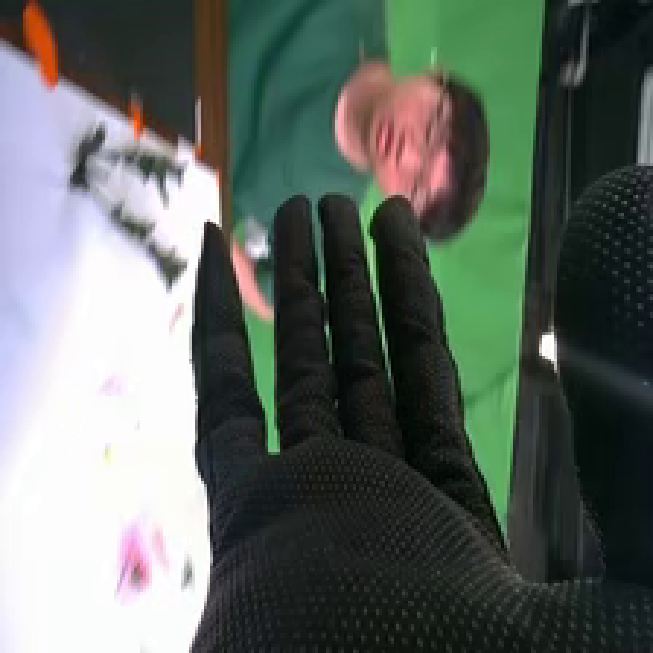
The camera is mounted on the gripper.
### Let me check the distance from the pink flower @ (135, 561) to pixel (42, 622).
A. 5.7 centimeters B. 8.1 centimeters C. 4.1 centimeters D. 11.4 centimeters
B. 8.1 centimeters

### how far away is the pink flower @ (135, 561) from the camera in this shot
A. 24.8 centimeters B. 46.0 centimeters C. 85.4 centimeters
A. 24.8 centimeters

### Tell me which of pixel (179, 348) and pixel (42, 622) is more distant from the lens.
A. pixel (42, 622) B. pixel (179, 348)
B. pixel (179, 348)

